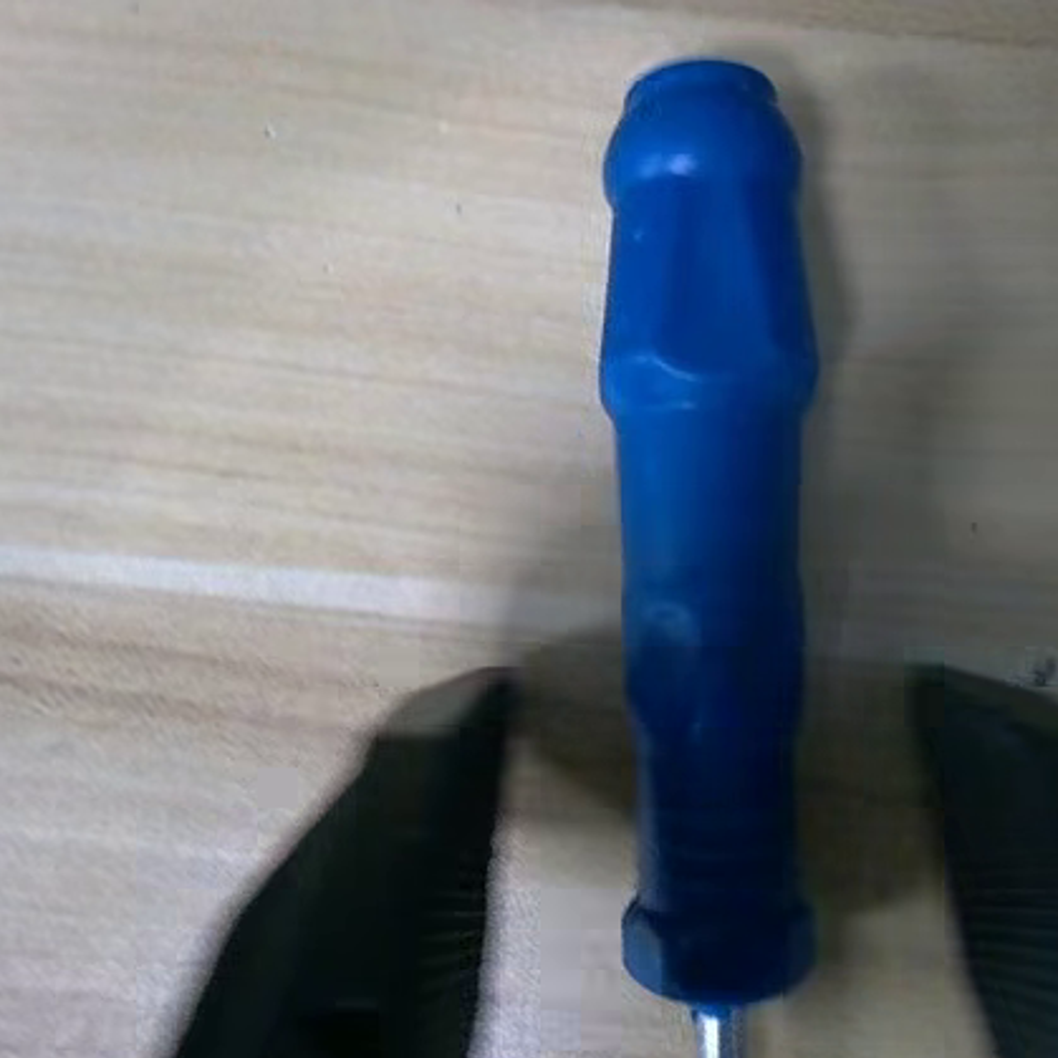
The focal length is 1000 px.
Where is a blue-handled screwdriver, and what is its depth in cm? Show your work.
Location: (710, 660)
Edges: (627, 636), (801, 636)
Span in the image = 801 - 627 = 174 px
Real span: about 1.6 cm
Distance from the camera = focal length * real span / span in the image = 1000 * 1.6 / 174 = 9.2 cm
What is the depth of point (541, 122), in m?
0.10
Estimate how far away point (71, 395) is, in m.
0.11
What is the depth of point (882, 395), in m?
0.10
